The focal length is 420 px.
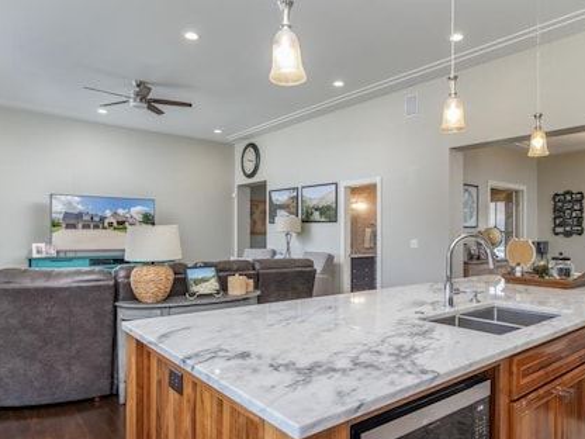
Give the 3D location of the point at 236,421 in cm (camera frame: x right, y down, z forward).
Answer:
(-14, 53, 110)

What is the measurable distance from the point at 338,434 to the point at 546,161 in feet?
26.3

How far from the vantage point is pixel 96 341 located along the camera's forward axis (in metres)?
3.24

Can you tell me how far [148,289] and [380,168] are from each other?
3.58 m

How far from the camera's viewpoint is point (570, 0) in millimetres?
3232

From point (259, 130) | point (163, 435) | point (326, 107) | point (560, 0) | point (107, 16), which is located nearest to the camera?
point (163, 435)

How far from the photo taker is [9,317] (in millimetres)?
3137

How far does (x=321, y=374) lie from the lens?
1.09m

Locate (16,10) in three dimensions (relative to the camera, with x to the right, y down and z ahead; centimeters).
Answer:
(-230, -175, 392)

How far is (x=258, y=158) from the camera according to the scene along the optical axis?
814cm

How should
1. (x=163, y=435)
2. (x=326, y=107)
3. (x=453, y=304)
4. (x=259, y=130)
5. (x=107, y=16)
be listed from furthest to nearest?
(x=259, y=130)
(x=326, y=107)
(x=107, y=16)
(x=453, y=304)
(x=163, y=435)

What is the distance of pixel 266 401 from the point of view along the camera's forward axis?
93 cm

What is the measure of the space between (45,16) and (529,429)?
15.3 feet

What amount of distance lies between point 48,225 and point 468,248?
256 inches

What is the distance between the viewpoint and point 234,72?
5128mm

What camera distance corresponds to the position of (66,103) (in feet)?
21.5

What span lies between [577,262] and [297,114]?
5.38 metres

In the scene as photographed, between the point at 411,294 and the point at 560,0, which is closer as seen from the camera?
the point at 411,294

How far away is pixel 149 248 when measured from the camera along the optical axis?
312 centimetres

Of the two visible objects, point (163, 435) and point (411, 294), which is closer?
point (163, 435)

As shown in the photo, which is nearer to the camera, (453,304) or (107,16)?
(453,304)

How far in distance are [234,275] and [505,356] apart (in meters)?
2.90

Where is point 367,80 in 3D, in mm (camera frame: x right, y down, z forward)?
(956, -1710, 5237)
